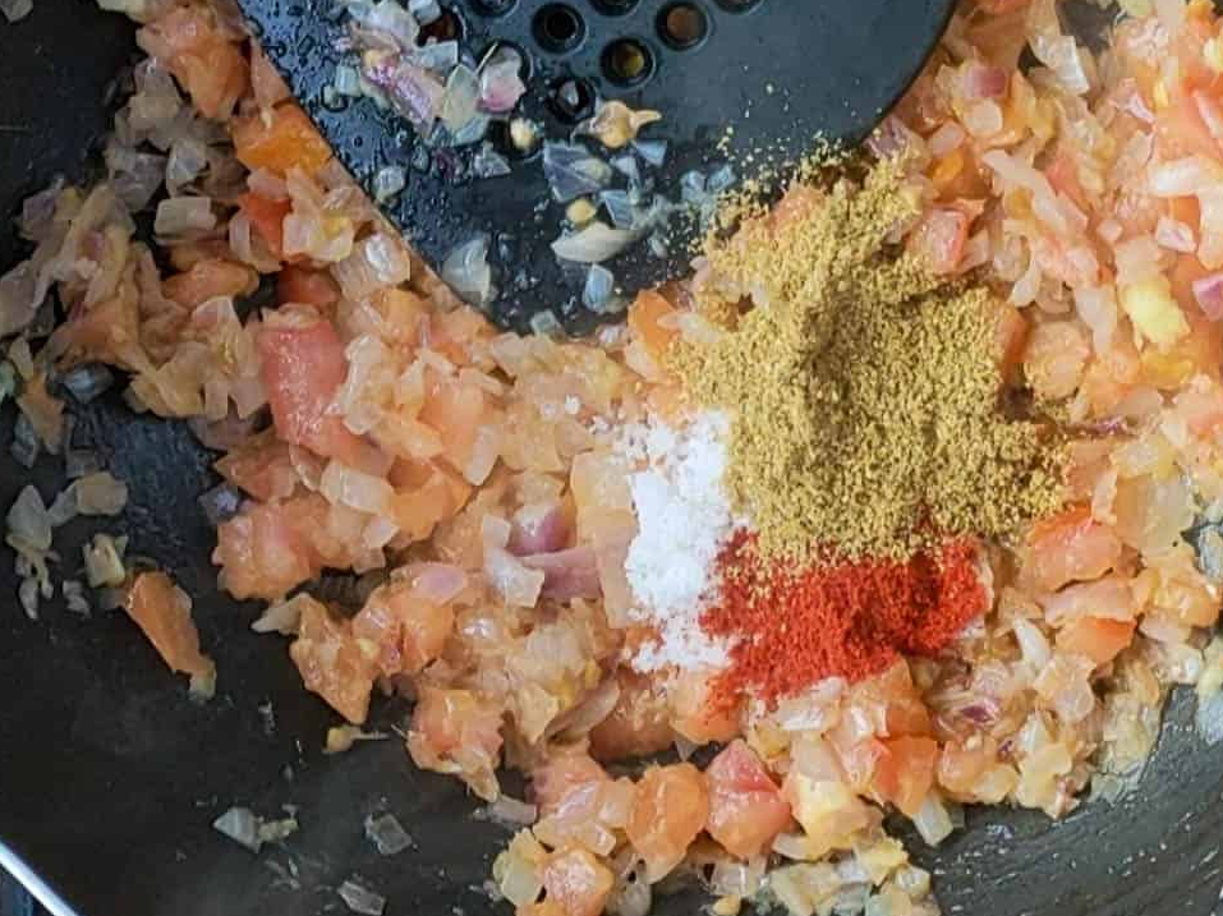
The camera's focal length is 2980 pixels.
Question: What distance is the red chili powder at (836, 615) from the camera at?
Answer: The distance from the camera to the red chili powder at (836, 615) is 43.4 cm.

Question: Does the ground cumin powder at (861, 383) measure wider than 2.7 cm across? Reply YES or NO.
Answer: YES

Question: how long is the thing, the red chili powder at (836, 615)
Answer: From one end to the other, the red chili powder at (836, 615) is roughly 4.1 cm.

